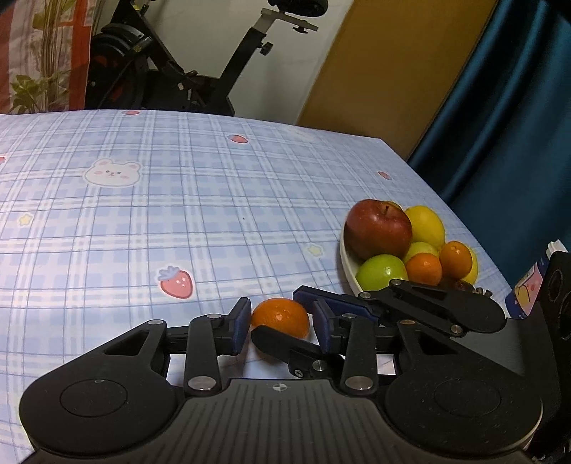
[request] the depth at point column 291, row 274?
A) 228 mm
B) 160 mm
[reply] A) 228 mm
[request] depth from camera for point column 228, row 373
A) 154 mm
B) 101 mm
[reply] A) 154 mm
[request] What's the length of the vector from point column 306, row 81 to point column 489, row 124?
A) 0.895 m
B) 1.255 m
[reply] A) 0.895 m
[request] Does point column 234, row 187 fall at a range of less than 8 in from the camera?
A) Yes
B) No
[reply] B) No
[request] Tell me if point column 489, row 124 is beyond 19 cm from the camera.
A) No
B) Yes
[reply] B) Yes
